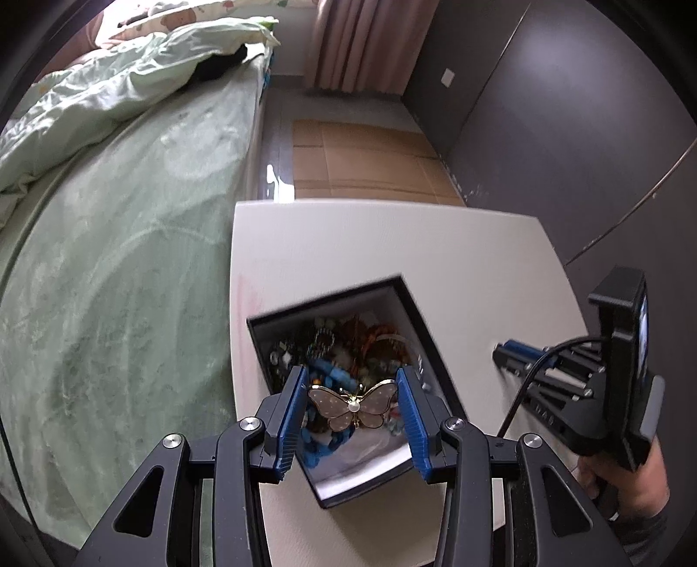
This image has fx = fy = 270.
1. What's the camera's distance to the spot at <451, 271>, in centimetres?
26.6 centimeters
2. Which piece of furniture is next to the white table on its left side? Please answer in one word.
Bed
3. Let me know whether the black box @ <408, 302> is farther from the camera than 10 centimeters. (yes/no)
yes
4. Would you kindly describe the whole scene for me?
The photo looks down on a white table with an open box of jewellery and small trinkets, while a gripper with blue-lined fingers holds a butterfly-shaped ornament above it. A hand at the right holds another dark gripper-like device. A bed with green covers is on the left, with a pinkish curtain and a dark wall in the background.
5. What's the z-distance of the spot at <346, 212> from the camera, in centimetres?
26.8 centimeters
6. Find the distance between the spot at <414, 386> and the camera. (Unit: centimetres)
10.7 centimeters
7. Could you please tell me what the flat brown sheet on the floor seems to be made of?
It seems to be made of cardboard.
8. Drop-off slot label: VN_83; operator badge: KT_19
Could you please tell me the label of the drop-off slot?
The drop-off slot label is VN_83.
